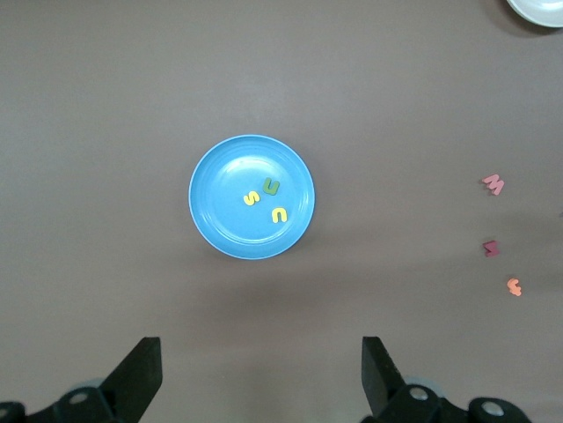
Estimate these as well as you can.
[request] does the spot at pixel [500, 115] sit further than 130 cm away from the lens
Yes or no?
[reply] no
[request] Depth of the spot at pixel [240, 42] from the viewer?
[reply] 52 cm from the camera.
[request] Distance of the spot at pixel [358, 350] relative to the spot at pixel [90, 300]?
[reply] Around 47 cm.
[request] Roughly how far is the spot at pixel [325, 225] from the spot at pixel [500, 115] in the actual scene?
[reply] Best guess: 34 cm.
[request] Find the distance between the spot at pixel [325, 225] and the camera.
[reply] It's roughly 57 cm from the lens.
